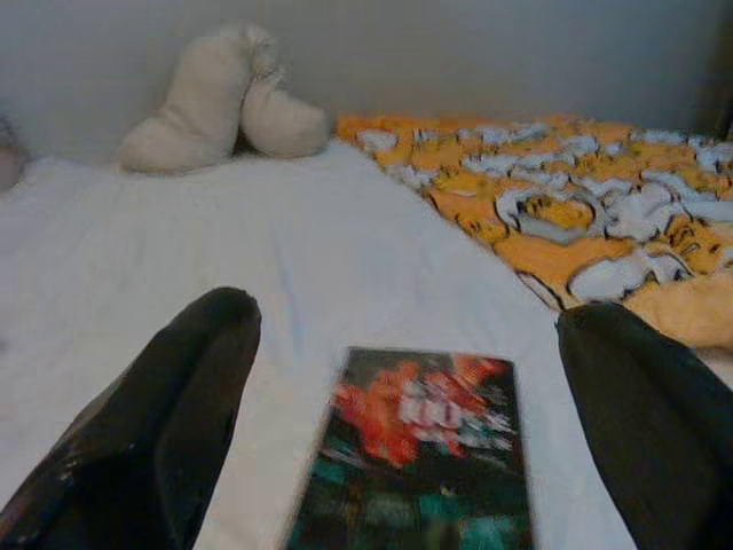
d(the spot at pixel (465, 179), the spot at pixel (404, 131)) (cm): 38.8
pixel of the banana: no banana in view
